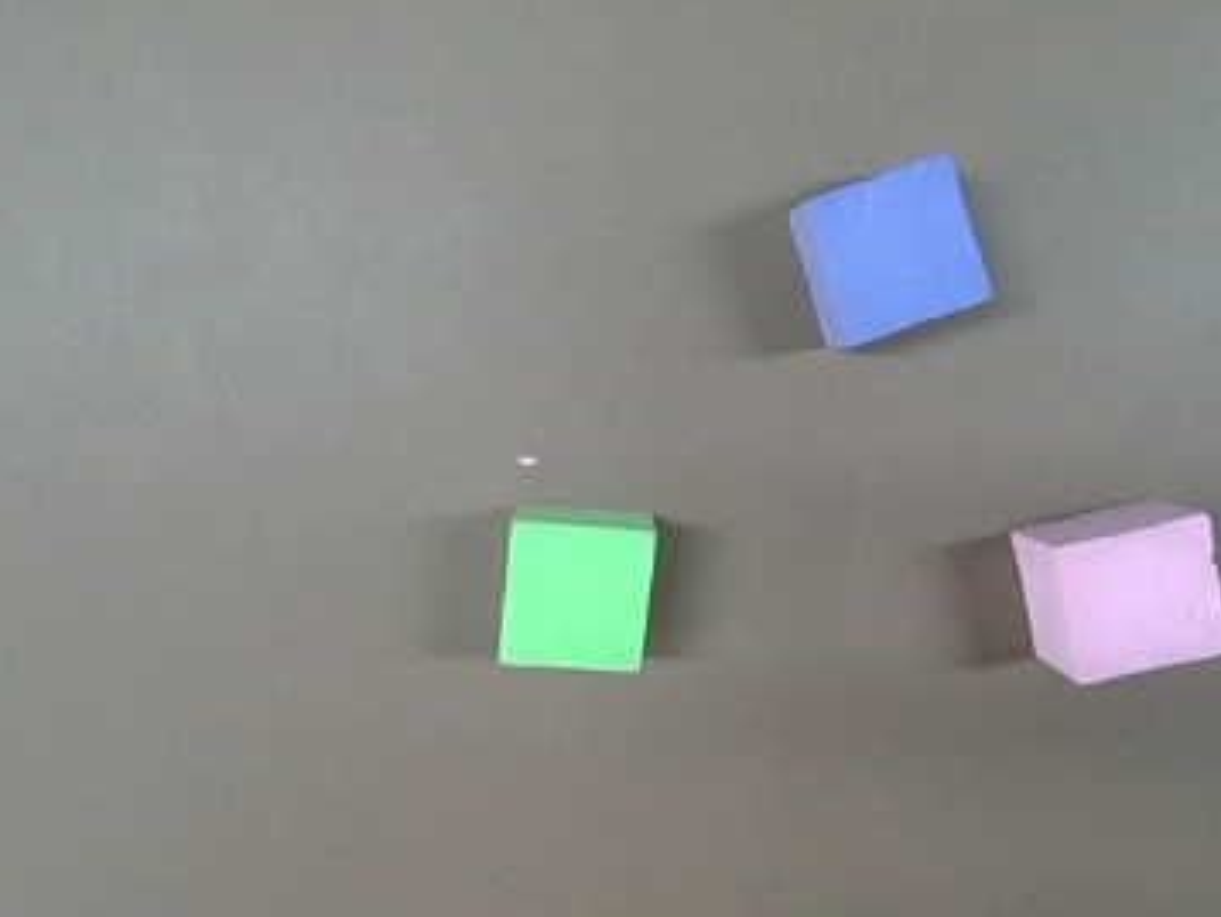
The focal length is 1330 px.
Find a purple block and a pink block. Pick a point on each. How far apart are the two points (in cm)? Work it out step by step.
Purple block: pixel (887, 241), depth ≈ 51.7 cm
Pink block: pixel (1123, 583), depth ≈ 53.4 cm
Gap across the image ≈ 16.6 cm
Depth gap = 53.4 − 51.7 = 1.7 cm
Distance = √(gap across the image² + depth gap²) = √(16.6² + 1.7²) = 16.7 cm
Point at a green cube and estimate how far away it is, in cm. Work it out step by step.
Location: (583, 566)
Edges: (572, 669), (583, 512)
Size in pixels = √((583 − 572)² + (669 − 512)²) = 157 px
Actual size ≈ 6.6 cm
Distance from the camera = focal length × actual size ÷ size in pixels = 1330 × 6.6 ÷ 157 = 55.9 cm
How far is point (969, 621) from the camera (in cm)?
60.1
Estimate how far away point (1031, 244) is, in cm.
57.1
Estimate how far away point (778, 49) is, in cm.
55.9
